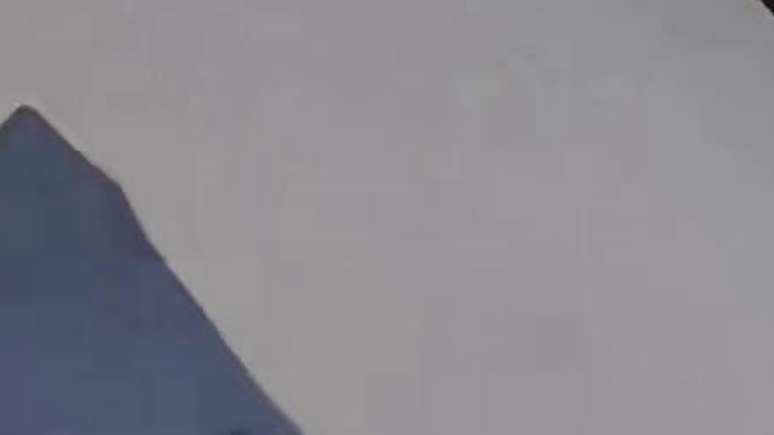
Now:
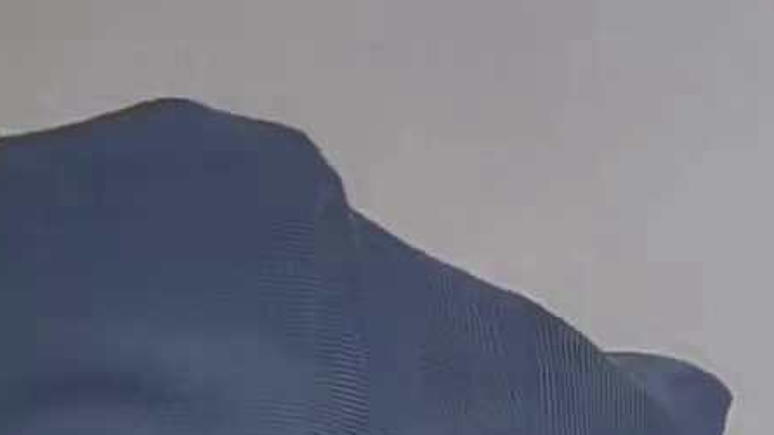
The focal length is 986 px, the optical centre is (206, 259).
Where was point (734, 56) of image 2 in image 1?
out of view
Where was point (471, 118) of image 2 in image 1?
out of view
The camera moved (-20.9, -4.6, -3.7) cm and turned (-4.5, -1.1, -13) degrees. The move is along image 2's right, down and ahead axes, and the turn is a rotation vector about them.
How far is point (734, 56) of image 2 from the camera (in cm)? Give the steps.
In image 1: out of view, so can't triangulate
Estimated depth ≈ 44.6 cm
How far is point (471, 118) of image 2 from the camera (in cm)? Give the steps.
In image 1: out of view, so can't triangulate
Estimated depth ≈ 30.6 cm
